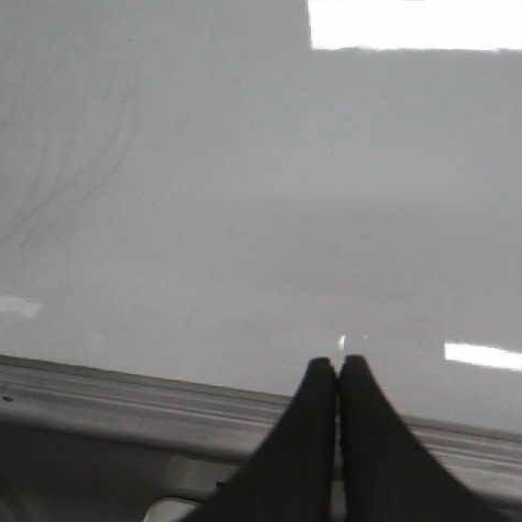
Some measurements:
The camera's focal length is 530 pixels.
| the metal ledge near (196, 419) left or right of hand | left |
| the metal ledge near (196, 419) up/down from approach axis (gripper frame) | 4 centimeters down |
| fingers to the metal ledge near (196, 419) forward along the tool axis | 4 centimeters |
